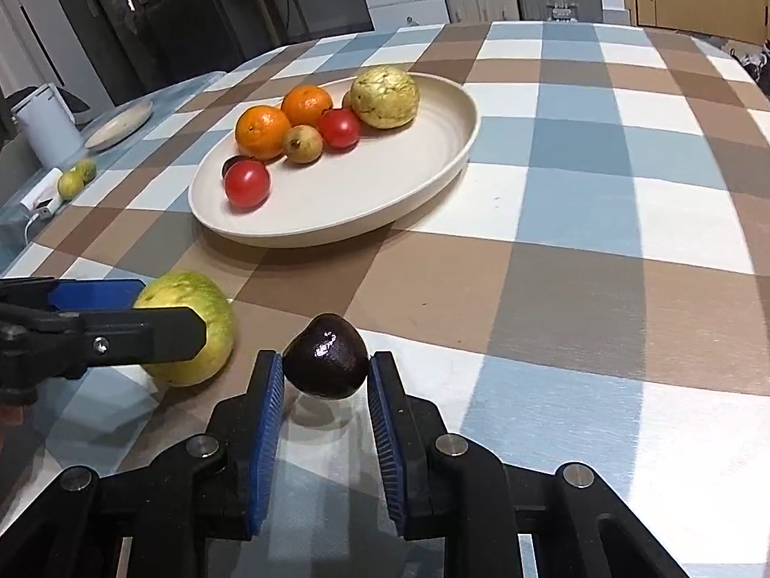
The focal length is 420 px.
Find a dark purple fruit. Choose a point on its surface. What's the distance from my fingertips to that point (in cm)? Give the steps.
Where the fingertips would meet: pixel (326, 380), depth ≈ 12.9 cm
Dark purple fruit: pixel (328, 357), depth ≈ 11.7 cm
Forward = object depth - fingertip depth = 11.7 - 12.9 = -1.2 cm
Right of the fingertips ≈ 0.1 cm
Down from the fingertips ≈ -1.0 cm
Distance = √(forward² + right² + down²) = √((-1.2)² + 0.1² + (-1.0)²) = 1.6 cm
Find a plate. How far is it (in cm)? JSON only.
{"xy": [106, 133], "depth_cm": 91.0}
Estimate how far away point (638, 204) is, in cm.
17.8
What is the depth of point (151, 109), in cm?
92.9
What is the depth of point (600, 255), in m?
0.166
